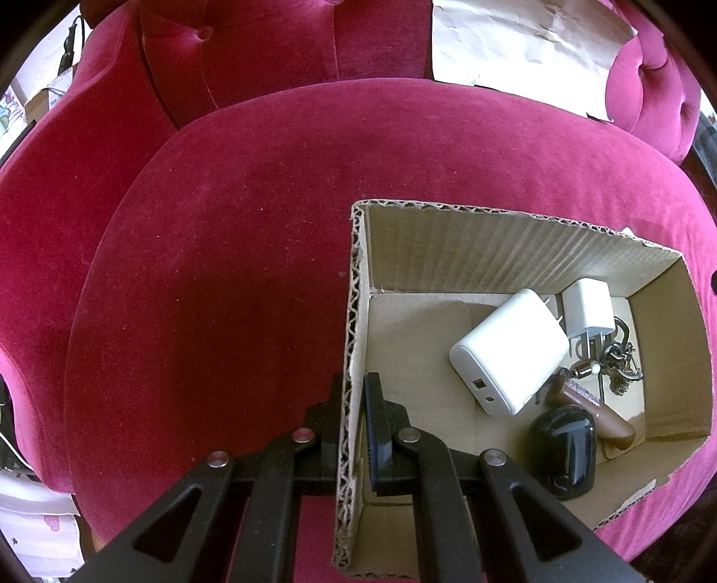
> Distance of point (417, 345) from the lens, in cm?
13.5cm.
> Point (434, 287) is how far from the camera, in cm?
14.0cm.
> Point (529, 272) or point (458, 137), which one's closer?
Point (529, 272).
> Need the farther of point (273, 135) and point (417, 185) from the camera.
Point (273, 135).
